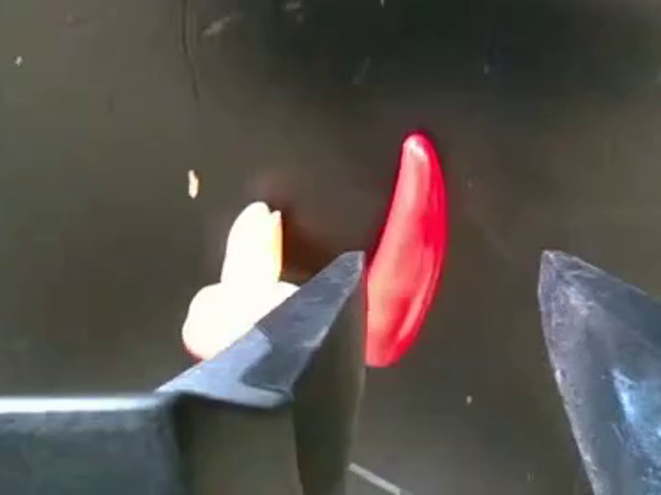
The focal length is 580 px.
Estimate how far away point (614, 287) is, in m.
0.088
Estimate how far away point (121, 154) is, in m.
0.131
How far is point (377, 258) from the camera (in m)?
0.134
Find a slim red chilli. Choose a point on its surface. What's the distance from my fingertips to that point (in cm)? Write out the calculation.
Where the fingertips would meet: pixel (467, 276), depth ≈ 10.9 cm
Slim red chilli: pixel (409, 248), depth ≈ 13.1 cm
Forward = object depth - fingertip depth = 13.1 - 10.9 = 2.2 cm
Right of the fingertips ≈ -1.1 cm
Down from the fingertips ≈ -0.3 cm
Straight-line distance = sqrt(forward^2 + right^2 + down^2) = sqrt(2.2^2 + (-1.1)^2 + (-0.3)^2) = 2.5 cm
